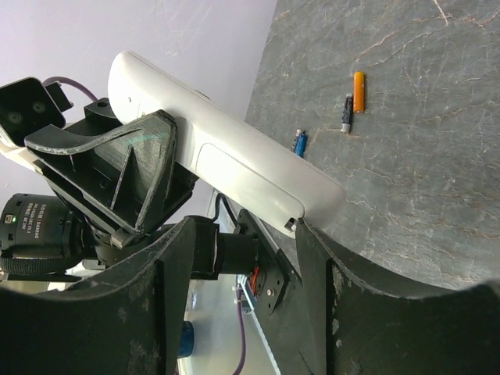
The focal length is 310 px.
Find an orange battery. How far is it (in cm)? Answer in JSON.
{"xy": [358, 95], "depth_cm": 31.2}
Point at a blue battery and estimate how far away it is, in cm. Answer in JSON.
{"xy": [302, 138], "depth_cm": 40.6}
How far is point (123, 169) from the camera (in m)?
0.17
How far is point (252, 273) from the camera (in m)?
0.46
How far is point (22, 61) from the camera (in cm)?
54.4
